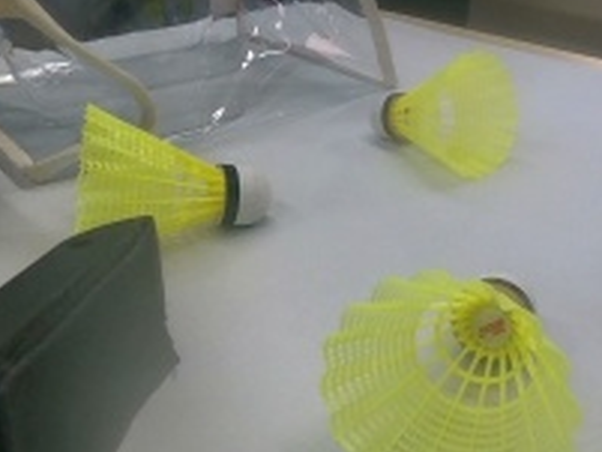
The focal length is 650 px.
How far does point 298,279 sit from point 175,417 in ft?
0.250

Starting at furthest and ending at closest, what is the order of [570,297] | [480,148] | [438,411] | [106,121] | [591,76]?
1. [591,76]
2. [480,148]
3. [106,121]
4. [570,297]
5. [438,411]

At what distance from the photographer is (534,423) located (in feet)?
0.551

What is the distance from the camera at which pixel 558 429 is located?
0.504 feet

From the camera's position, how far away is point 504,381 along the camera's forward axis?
0.189 m

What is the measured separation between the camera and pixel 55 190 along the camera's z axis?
13.47 inches

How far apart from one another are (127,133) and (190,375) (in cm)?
10.2

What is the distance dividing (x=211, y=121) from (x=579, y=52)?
1.630 m

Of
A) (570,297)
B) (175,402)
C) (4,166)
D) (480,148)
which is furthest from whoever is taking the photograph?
(4,166)

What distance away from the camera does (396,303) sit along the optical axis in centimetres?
16.8

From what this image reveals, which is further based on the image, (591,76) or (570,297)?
(591,76)

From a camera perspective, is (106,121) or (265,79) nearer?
(106,121)

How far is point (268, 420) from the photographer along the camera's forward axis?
7.77 inches

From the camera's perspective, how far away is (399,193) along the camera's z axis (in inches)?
12.50

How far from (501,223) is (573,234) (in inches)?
1.27

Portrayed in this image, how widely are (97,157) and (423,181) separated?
0.509 ft

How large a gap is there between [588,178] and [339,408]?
211mm

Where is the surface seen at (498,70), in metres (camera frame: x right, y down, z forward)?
(0.104, -0.082, 0.327)

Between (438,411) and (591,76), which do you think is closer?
(438,411)

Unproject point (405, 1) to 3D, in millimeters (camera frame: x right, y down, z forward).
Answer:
(212, -453, 1275)

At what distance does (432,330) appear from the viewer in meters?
0.202

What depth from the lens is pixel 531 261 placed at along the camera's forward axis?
0.843 ft

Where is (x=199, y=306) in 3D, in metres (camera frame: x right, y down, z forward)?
(-0.036, 0.029, 0.250)
